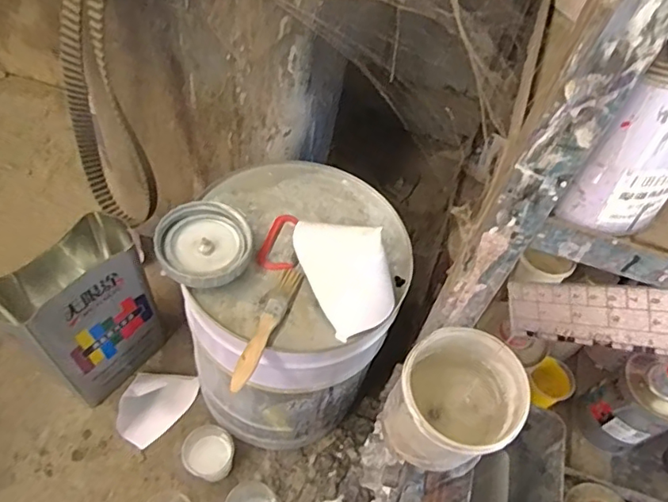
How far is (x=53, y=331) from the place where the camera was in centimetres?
68.1

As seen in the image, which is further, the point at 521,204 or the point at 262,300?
the point at 262,300

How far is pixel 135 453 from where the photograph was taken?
79.1cm

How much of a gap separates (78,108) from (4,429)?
1.613ft

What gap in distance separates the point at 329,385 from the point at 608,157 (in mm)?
401

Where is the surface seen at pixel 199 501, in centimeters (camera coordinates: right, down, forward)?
(-19.2, 35.7, 76.0)

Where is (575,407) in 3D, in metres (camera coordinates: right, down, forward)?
(0.369, 0.239, 0.835)

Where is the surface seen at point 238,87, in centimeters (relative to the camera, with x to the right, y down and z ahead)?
(-11.9, -20.3, 68.7)

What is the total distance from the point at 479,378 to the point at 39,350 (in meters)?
0.557

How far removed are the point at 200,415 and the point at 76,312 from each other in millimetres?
261

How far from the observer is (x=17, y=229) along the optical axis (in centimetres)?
100.4

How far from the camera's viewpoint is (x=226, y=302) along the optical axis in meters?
0.573

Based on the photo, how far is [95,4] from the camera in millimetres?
574

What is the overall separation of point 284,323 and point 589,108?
0.350 m

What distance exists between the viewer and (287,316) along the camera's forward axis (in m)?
0.570

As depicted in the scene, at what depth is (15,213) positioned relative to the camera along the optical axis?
1025mm

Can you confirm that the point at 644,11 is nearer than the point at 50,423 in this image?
Yes

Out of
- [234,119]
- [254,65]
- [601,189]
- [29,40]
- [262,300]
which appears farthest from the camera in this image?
[29,40]

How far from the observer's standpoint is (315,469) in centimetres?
80.3

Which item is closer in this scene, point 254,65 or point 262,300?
point 262,300

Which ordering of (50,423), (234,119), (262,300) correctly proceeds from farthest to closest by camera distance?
1. (50,423)
2. (234,119)
3. (262,300)

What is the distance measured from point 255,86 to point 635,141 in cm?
45.2

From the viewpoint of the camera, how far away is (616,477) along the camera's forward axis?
78.6cm
